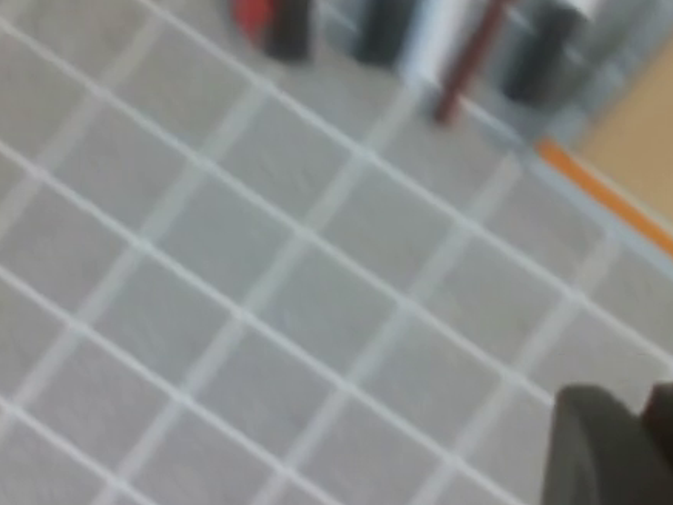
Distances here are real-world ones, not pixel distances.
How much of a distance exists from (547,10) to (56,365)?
0.729 feet

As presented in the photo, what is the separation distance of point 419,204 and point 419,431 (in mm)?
84

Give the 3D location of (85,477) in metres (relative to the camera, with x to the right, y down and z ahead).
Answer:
(-0.091, 0.082, 0.334)

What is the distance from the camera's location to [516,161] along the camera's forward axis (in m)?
0.357

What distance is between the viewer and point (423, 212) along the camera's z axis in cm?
35.2

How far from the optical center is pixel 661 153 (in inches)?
13.25

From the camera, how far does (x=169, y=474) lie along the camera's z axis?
33.6 cm

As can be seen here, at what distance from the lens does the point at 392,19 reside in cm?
34.6

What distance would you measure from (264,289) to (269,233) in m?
0.021

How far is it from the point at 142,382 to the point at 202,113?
103mm

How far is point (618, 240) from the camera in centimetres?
35.8

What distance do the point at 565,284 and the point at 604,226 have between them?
0.026 metres

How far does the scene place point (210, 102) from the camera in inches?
13.73

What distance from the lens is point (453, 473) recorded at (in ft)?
1.133

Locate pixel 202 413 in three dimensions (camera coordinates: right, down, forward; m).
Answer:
(-0.049, 0.059, 0.339)

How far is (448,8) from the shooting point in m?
0.349

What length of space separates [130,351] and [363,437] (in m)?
0.092

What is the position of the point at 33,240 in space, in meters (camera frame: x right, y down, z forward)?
(-0.112, -0.005, 0.339)
